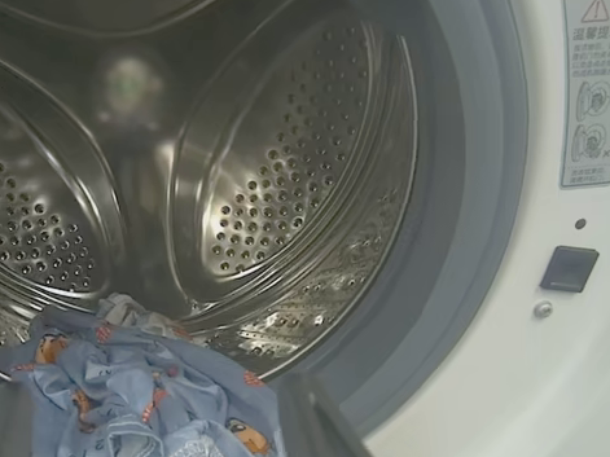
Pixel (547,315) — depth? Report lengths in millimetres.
322
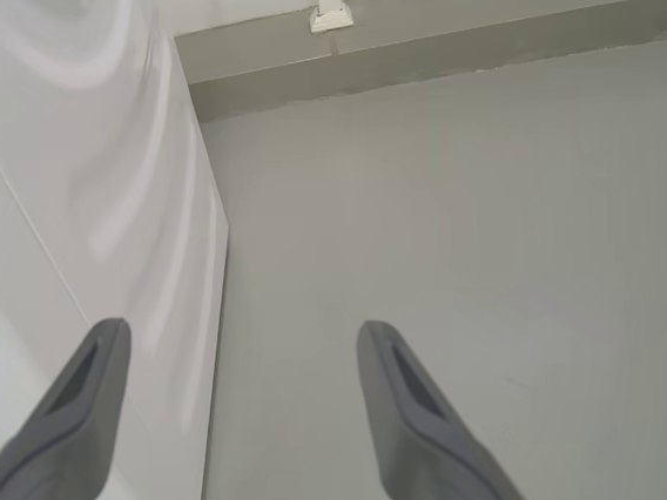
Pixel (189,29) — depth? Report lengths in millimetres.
1127
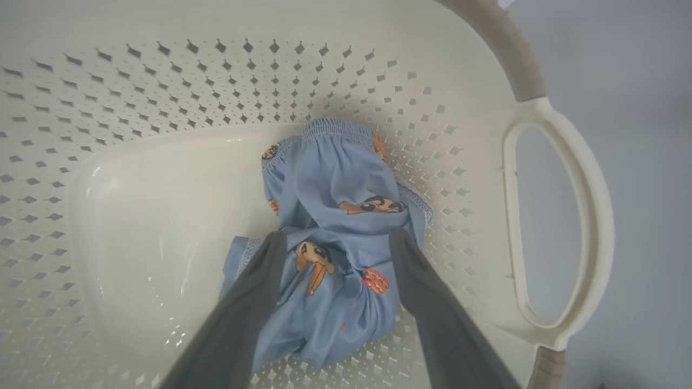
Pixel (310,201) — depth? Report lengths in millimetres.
135
